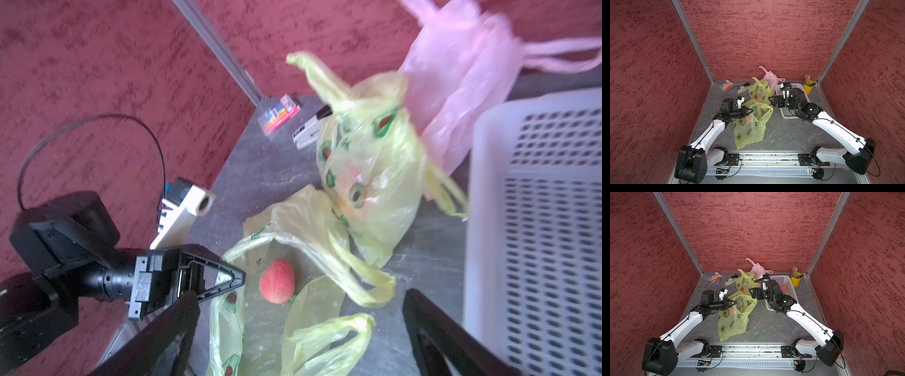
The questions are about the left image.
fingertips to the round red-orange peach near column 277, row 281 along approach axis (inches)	7.7
